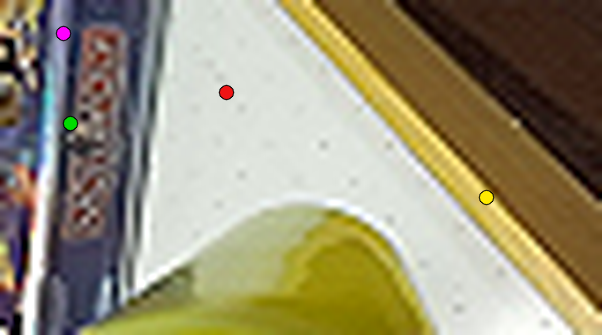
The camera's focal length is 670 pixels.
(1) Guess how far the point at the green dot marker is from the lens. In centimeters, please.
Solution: approximately 36.3 centimetres
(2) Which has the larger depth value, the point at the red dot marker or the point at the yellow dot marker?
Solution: the point at the red dot marker
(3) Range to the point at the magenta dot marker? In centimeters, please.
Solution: approximately 34.7 centimetres
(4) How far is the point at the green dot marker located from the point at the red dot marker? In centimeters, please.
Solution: approximately 8.3 centimetres
